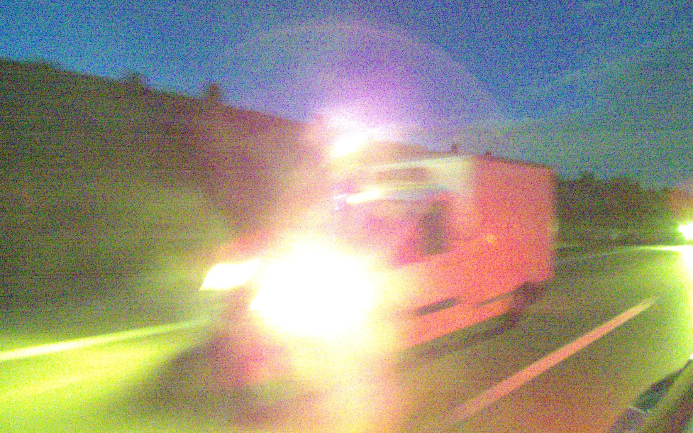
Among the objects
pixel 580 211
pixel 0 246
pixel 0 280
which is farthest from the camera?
pixel 580 211

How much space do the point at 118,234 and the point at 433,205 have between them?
1163 centimetres

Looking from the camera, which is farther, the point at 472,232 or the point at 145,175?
the point at 145,175

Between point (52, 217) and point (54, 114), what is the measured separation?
7369mm

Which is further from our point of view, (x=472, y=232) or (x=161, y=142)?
(x=161, y=142)

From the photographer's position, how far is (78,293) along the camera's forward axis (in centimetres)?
736

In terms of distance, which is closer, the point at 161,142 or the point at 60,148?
the point at 60,148

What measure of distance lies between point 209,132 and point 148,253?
40.4 feet

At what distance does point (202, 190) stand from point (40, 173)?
570cm

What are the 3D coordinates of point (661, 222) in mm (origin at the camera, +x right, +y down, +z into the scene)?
(52265, 1034, 65546)

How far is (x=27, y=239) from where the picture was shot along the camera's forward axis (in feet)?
34.7

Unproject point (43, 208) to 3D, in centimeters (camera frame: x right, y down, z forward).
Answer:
(-952, -24, 1171)

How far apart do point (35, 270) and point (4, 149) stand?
21.9 ft

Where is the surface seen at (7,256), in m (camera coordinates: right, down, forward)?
(-8.98, 1.03, 9.84)

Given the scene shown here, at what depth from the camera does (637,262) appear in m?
14.2

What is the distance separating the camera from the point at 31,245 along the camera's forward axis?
415 inches

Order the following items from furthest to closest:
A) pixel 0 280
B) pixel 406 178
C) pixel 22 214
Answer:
pixel 22 214 > pixel 0 280 > pixel 406 178

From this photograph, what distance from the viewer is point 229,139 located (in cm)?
2219

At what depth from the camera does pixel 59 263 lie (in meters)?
10.1

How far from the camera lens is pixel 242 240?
1478cm

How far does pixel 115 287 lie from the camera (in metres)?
7.77

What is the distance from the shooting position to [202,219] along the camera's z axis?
14.9 metres

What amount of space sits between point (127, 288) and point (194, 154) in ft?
40.4
